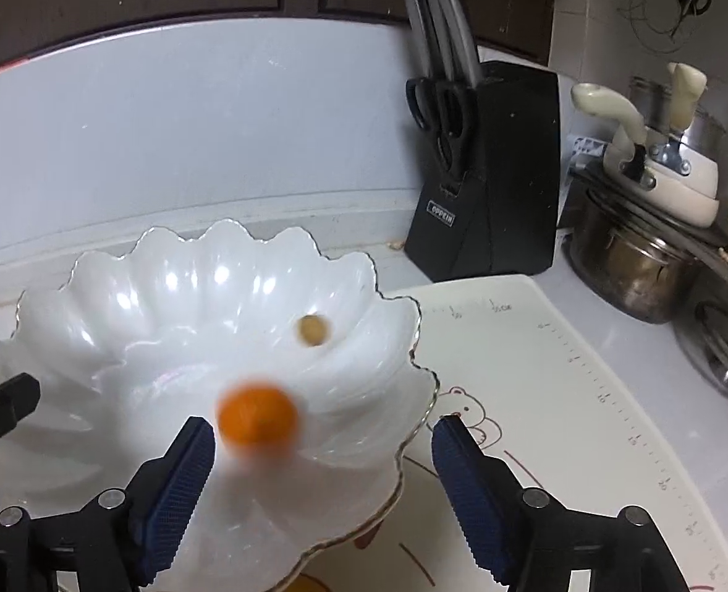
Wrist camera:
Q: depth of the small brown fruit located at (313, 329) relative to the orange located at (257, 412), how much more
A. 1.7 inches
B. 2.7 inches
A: A. 1.7 inches
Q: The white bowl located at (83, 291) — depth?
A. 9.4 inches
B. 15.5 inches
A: A. 9.4 inches
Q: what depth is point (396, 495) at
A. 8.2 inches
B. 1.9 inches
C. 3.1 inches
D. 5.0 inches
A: D. 5.0 inches
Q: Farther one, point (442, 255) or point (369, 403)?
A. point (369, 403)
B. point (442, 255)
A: B. point (442, 255)
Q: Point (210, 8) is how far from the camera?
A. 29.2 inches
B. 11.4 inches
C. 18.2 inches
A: B. 11.4 inches
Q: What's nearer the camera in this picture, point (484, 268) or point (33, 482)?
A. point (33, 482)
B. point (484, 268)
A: A. point (33, 482)
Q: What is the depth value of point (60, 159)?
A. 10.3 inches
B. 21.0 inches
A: A. 10.3 inches
